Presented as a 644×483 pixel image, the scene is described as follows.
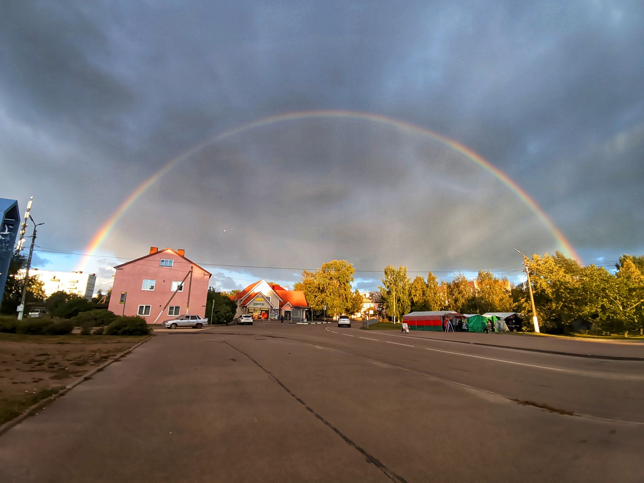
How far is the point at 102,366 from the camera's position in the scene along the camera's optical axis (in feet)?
33.7

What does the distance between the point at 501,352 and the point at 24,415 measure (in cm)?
1872

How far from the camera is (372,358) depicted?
1342cm

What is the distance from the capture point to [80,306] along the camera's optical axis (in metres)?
32.9

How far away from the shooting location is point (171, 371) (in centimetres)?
984

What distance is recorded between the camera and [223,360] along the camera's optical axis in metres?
12.4

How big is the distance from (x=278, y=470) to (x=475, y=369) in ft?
31.6

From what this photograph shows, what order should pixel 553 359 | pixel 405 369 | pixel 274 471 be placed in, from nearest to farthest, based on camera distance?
pixel 274 471, pixel 405 369, pixel 553 359

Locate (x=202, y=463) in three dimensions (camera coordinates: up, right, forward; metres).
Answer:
(-2.60, -1.40, 3.87)

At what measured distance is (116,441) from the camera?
4453 millimetres

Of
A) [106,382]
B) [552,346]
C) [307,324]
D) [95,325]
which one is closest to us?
[106,382]

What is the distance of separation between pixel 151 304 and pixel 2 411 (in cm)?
4341

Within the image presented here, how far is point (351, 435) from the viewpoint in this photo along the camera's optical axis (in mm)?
4918

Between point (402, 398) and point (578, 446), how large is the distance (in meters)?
3.14

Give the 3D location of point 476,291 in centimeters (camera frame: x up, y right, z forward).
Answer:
(-981, 3005, 6419)

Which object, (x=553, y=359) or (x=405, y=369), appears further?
(x=553, y=359)

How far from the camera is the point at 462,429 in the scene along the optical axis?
5293 mm

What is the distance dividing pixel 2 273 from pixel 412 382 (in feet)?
123

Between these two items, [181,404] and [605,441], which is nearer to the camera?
[605,441]

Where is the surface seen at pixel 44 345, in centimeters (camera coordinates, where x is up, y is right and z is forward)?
(-482, -1288, 1532)

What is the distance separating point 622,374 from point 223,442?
12726 millimetres

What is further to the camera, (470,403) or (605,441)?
(470,403)

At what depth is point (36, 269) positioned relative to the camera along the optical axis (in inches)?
2825
